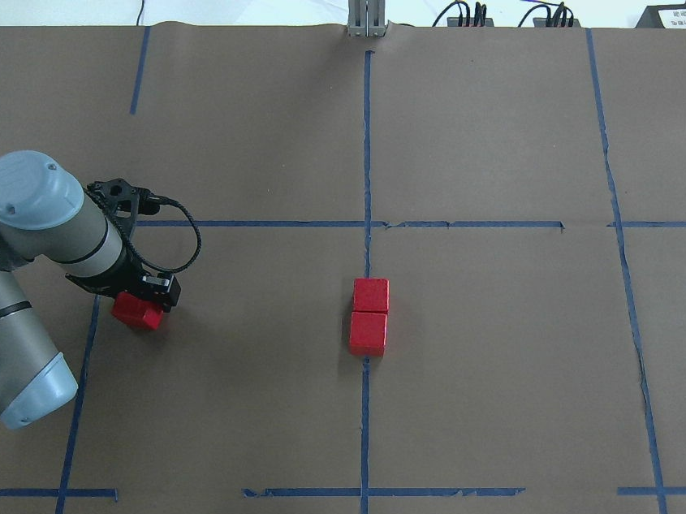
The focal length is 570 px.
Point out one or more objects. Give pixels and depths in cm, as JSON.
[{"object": "aluminium frame post", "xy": [365, 18], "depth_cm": 99.2}]
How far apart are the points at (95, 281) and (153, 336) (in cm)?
17.8
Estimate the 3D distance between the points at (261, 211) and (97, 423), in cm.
38.8
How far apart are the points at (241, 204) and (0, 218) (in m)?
0.41
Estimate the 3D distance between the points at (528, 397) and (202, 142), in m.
0.66
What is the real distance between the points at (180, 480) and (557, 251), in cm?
64.2
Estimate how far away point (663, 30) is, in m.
1.04
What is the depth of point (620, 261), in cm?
87.9
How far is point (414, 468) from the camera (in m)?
0.77
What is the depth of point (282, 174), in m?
0.93
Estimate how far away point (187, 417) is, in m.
0.79
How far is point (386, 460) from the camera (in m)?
0.77
